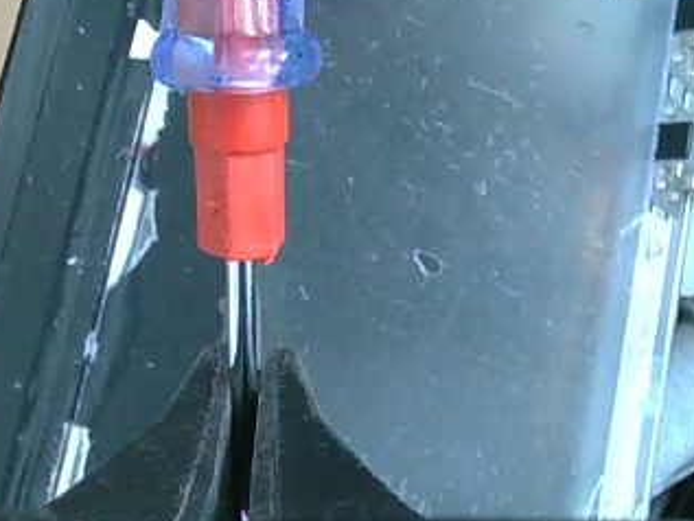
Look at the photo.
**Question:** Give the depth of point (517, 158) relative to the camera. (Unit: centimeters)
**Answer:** 54.9 centimeters

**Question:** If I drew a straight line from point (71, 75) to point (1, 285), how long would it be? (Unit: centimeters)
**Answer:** 8.5 centimeters

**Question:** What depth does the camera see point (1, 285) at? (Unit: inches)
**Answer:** 12.0 inches

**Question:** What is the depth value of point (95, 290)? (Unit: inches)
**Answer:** 13.1 inches

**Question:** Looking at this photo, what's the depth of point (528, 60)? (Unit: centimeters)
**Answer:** 55.2 centimeters

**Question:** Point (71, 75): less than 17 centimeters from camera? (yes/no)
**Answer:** No

